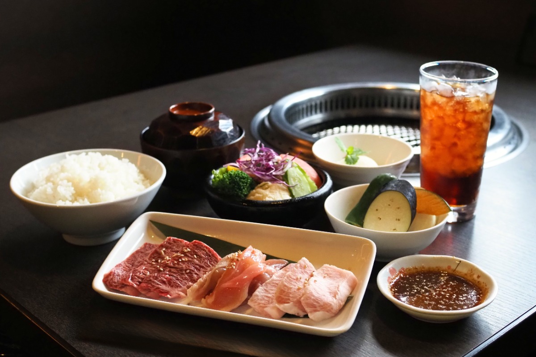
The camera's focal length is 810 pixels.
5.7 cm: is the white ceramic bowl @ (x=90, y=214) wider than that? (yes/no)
Yes.
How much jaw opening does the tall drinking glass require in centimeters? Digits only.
6.0
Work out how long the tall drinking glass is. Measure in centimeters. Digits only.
14.2
